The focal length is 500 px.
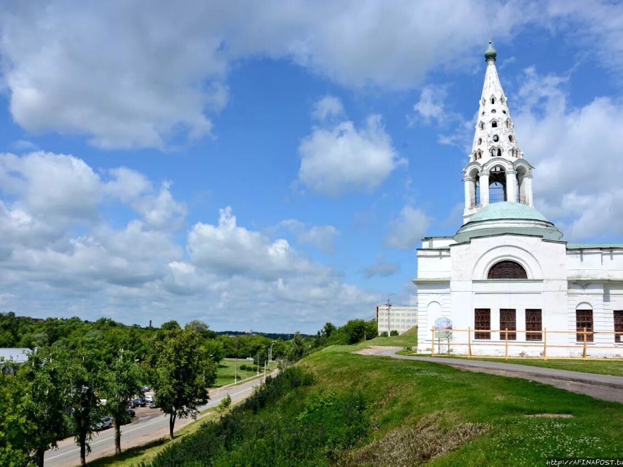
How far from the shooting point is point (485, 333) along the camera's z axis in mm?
34319

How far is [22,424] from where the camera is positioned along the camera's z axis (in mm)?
25236

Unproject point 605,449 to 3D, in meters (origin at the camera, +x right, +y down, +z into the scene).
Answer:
(4.95, 3.64, 8.39)

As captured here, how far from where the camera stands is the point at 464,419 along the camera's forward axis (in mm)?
11858

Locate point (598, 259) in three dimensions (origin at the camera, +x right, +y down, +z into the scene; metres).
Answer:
(19.37, 1.74, 33.66)

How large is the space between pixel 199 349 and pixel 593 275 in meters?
29.7

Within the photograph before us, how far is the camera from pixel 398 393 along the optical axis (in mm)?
16790

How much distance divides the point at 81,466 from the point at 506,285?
104ft

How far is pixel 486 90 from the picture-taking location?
45824mm

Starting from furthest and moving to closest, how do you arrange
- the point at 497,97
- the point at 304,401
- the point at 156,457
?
the point at 497,97 → the point at 304,401 → the point at 156,457

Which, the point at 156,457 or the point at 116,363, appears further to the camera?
the point at 116,363

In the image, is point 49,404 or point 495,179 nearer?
point 49,404

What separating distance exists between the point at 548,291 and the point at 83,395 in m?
31.8

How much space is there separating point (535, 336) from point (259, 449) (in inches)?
1015

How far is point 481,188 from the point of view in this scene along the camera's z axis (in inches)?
1704

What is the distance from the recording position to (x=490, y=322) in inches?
1350

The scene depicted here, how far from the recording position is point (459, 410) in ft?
41.3

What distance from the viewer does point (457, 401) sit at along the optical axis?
44.5 feet

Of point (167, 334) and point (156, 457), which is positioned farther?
point (167, 334)

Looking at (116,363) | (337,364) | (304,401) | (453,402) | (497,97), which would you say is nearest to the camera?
(453,402)

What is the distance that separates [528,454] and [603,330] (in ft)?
94.7

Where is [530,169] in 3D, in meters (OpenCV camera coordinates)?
(19.06, -5.57, 43.35)

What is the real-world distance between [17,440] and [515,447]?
81.6ft
